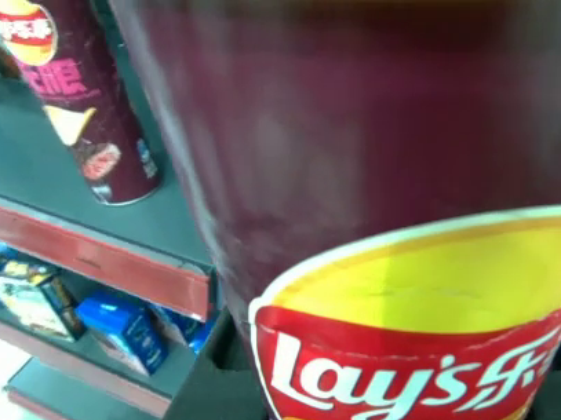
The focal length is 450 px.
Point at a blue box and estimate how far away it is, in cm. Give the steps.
Position in the image: (115, 317)
Edges: (96, 292), (156, 369)
Apparent span = sqrt((156 - 96)**2 + (369 - 292)**2) = 98 px
True span ~ 15.5 cm
Distance from the camera = focal length * true span / apparent span = 450 * 15.5 / 98 = 71.2 cm
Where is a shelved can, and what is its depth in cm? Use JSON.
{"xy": [50, 29], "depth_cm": 30.1}
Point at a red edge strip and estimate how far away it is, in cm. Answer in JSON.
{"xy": [98, 378], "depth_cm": 76.2}
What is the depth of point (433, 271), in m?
0.05
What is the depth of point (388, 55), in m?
0.04
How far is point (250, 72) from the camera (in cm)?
4.0
